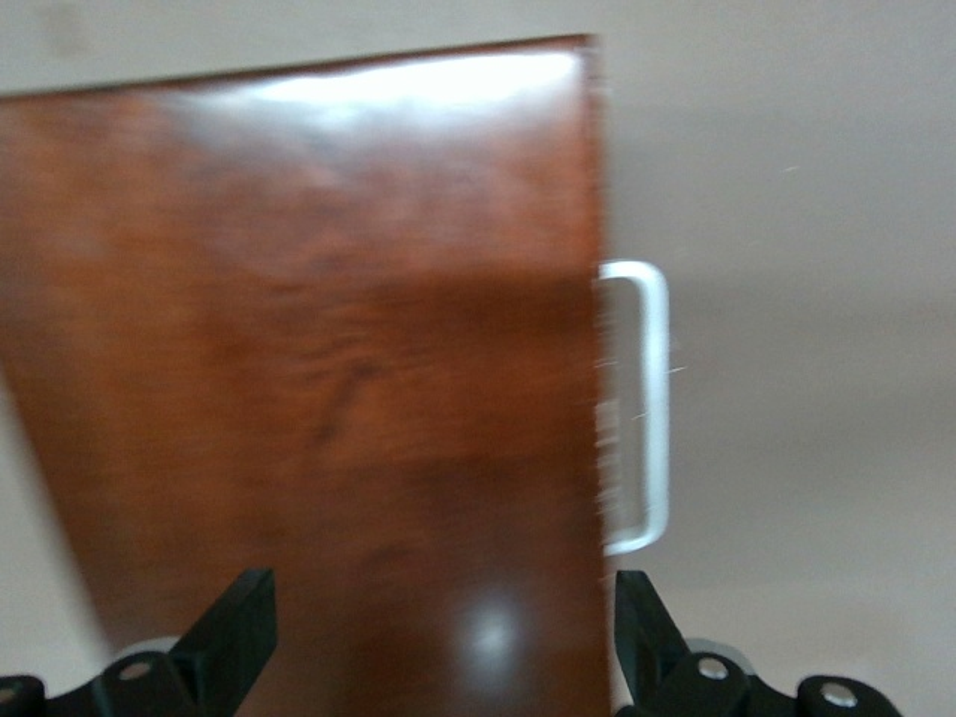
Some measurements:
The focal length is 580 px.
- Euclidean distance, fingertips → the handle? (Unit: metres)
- 0.331 meters
